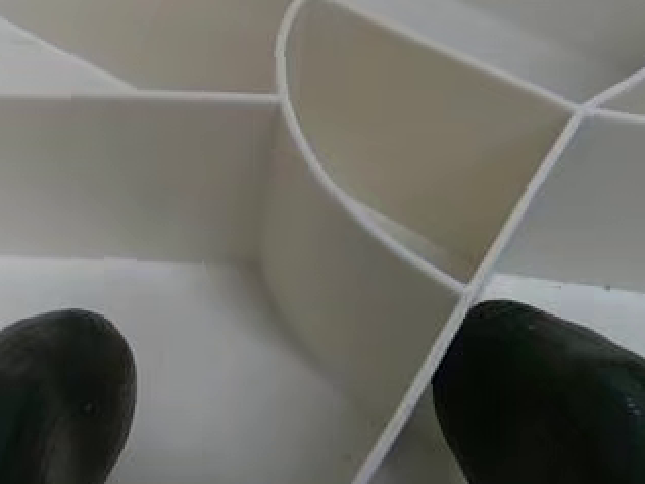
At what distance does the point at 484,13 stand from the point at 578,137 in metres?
0.070

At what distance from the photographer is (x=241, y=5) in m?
0.125

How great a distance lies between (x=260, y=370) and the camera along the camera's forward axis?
11.4 centimetres

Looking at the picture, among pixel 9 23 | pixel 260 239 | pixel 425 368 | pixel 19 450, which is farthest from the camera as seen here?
pixel 9 23

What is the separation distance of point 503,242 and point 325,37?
0.037 metres

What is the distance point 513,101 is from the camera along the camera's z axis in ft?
0.346

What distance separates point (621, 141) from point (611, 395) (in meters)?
0.042

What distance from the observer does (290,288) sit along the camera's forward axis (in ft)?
0.379

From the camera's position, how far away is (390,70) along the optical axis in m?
0.111

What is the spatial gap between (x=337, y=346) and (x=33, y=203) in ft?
0.159

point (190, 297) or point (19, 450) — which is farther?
point (190, 297)

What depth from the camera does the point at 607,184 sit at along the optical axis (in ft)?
0.361

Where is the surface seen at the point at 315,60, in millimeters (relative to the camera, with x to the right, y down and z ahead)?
(-1, -25, 116)

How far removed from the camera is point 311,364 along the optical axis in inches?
4.53

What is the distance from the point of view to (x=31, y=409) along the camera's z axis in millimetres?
67

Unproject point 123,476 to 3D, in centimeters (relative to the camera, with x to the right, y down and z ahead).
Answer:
(-2.6, 3.1, 10.5)

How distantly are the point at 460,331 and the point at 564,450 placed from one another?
0.069ft

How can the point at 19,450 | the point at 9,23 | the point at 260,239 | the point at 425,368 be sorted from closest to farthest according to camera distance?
the point at 19,450
the point at 425,368
the point at 260,239
the point at 9,23

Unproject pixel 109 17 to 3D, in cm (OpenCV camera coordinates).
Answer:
(-3.9, -4.1, 14.7)

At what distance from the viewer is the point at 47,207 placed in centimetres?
11.6

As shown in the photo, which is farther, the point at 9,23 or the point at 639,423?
the point at 9,23

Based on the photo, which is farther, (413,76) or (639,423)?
(413,76)

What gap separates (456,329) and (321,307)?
2.3cm
